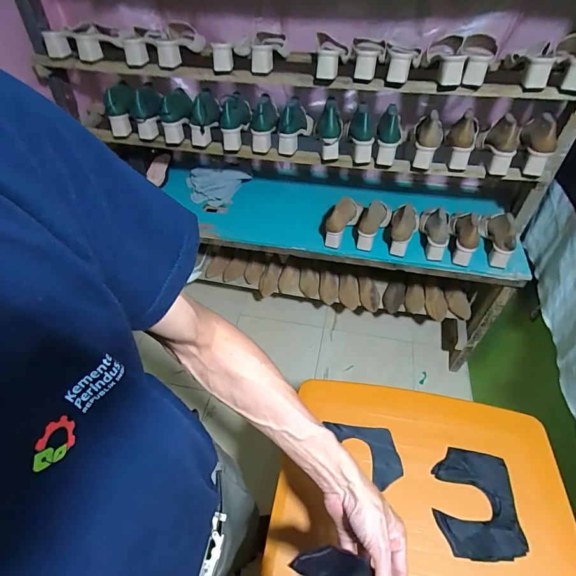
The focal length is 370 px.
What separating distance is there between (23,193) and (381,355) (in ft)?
5.35

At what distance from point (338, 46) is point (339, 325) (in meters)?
1.15

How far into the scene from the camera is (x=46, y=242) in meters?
0.20

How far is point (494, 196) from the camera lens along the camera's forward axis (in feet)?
4.61

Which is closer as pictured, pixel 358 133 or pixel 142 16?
pixel 358 133

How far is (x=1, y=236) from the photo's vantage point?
0.599ft

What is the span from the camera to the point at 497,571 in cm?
56.3

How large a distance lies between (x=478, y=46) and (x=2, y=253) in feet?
3.91

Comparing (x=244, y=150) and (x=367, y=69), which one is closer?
(x=367, y=69)

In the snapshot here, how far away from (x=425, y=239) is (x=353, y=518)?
95.2 cm

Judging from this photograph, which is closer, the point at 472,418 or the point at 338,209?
the point at 472,418

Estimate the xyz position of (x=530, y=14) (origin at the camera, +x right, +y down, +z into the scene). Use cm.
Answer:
(65.9, -74.2, 100.9)

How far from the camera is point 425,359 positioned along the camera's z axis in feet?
5.42

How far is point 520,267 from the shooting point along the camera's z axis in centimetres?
110.7

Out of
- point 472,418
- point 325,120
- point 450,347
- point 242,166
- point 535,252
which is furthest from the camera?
point 450,347

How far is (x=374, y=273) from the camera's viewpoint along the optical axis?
1644 mm

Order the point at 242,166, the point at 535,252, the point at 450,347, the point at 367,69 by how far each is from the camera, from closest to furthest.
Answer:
the point at 367,69 < the point at 535,252 < the point at 242,166 < the point at 450,347

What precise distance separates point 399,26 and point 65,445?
133.0cm

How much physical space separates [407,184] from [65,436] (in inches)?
59.08

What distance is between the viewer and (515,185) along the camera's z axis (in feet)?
4.39

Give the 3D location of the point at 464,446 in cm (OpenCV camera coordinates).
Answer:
(32.2, 29.0, 67.6)

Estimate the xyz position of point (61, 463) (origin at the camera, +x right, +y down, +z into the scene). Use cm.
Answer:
(-12.6, 9.7, 20.6)

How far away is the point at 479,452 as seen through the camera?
66.8 cm
